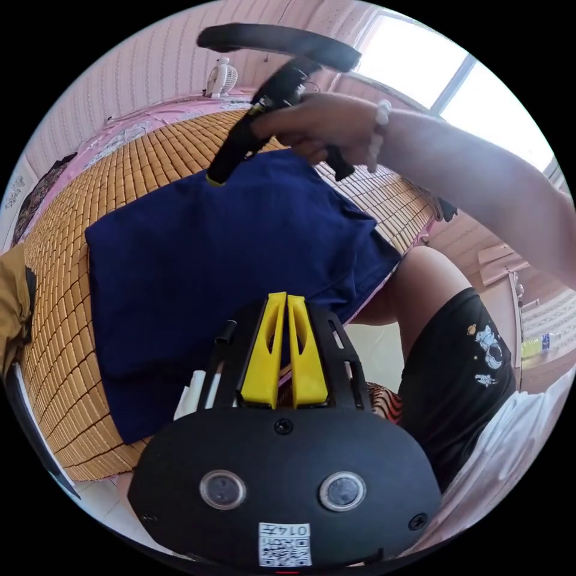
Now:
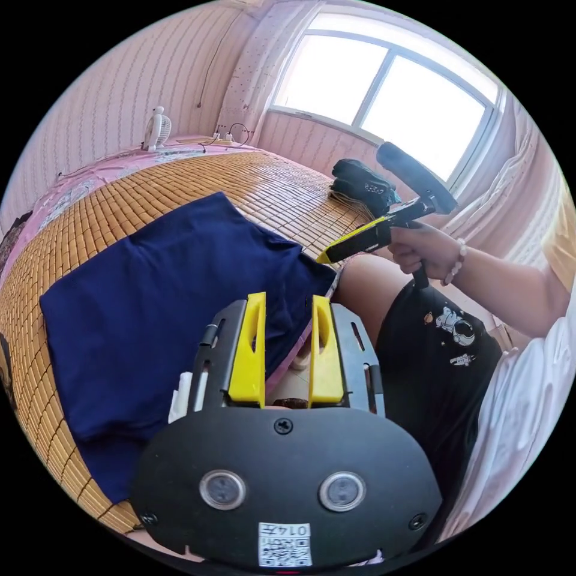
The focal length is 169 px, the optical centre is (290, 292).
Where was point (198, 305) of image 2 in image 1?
[272, 256]
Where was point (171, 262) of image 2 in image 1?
[245, 207]
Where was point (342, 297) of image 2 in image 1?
[397, 282]
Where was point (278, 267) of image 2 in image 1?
[352, 236]
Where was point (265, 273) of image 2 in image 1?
[338, 240]
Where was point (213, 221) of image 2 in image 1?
[289, 175]
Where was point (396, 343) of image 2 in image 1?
[437, 342]
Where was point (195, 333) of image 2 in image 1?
[265, 282]
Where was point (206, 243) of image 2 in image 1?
[282, 196]
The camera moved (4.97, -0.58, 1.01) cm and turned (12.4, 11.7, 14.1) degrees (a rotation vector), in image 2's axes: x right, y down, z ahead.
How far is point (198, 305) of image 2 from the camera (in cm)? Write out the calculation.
In image 1: (272, 256)
Lens distortion: too large to triangulate
Depth by eye ≈ 21.5 cm
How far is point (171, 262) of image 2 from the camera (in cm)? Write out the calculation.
In image 1: (245, 207)
Lens distortion: too large to triangulate
Depth by eye ≈ 24.1 cm
